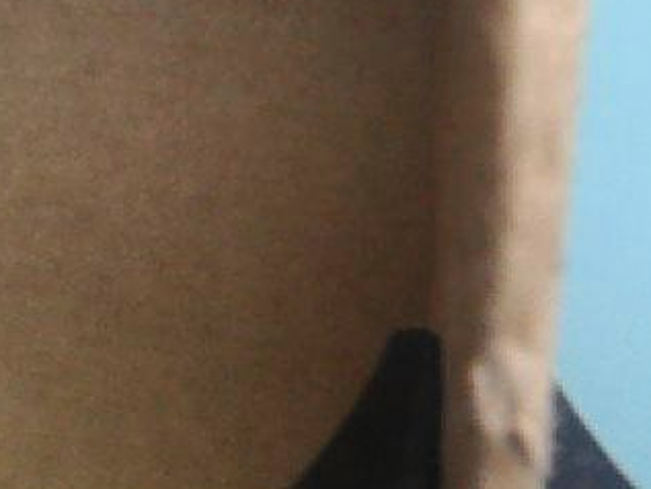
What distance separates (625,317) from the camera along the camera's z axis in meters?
0.273

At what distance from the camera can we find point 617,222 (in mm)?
271

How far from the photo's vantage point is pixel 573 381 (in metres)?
0.272

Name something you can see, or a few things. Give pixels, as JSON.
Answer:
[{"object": "box", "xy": [105, 101]}]

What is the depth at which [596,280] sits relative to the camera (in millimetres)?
271

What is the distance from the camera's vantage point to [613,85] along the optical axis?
269mm

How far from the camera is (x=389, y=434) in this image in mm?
94

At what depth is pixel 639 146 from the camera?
0.273m
